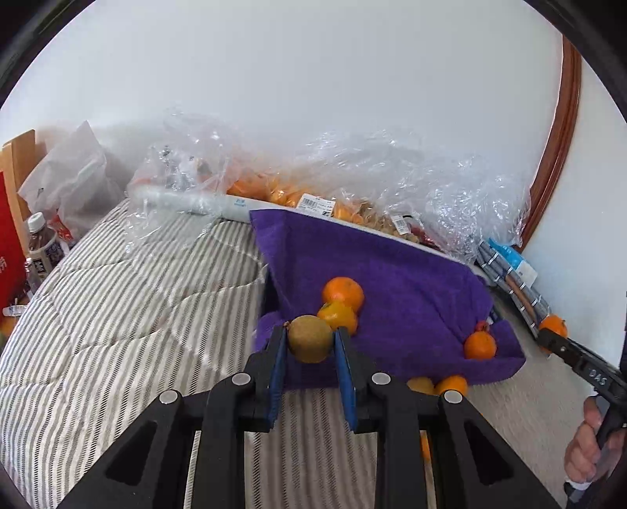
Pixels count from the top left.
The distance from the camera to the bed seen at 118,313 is 159 mm.
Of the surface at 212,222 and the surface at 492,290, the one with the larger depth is the surface at 492,290.
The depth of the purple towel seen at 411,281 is 312 mm.
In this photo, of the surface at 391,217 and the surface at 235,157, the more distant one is the surface at 391,217.
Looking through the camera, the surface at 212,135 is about 227 mm away.
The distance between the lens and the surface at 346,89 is 344 mm.
